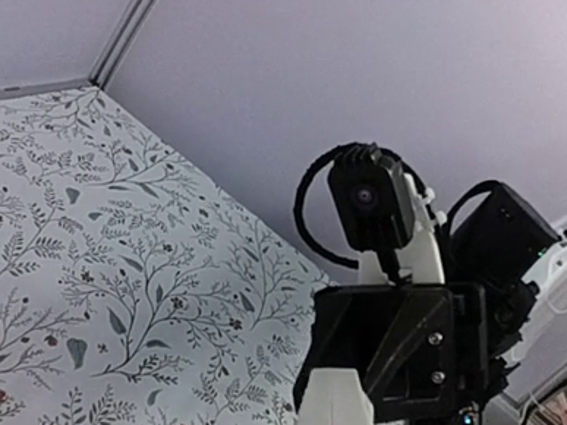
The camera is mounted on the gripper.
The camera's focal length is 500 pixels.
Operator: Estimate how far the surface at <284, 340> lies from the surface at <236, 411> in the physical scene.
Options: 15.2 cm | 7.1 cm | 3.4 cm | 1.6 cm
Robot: 15.2 cm
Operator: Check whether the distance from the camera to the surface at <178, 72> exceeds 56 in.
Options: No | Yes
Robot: No
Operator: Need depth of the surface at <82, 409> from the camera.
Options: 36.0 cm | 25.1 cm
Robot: 36.0 cm
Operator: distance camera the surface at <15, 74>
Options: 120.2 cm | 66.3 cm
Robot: 66.3 cm
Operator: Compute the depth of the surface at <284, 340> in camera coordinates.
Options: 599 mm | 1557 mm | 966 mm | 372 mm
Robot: 599 mm
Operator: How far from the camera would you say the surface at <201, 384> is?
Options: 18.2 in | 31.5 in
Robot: 18.2 in
